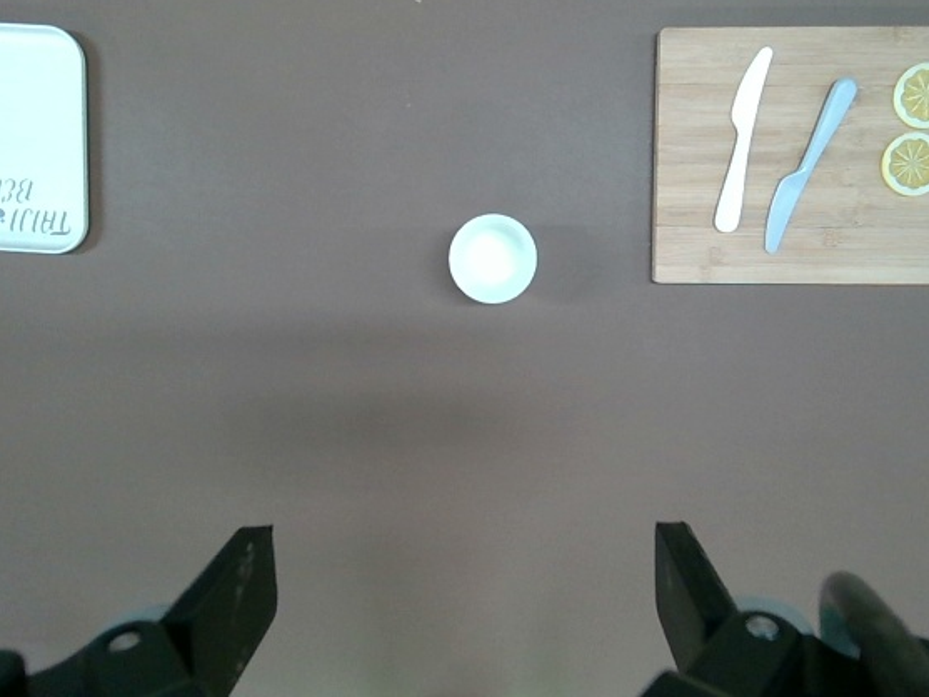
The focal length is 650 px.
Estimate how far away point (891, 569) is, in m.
0.661
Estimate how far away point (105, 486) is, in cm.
67.7
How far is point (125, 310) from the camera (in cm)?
65.6
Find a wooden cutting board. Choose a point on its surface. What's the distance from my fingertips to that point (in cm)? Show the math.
Where the fingertips would meet: pixel (464, 534), depth ≈ 16.4 cm
Wooden cutting board: pixel (854, 230), depth ≈ 61.3 cm
Forward = object depth − fingertip depth = 61.3 − 16.4 = 44.9 cm
Right of the fingertips ≈ 34.3 cm
Down from the fingertips ≈ -12.5 cm
Straight-line distance = √(forward² + right² + down²) = √(44.9² + 34.3² + (-12.5)²) = 57.9 cm
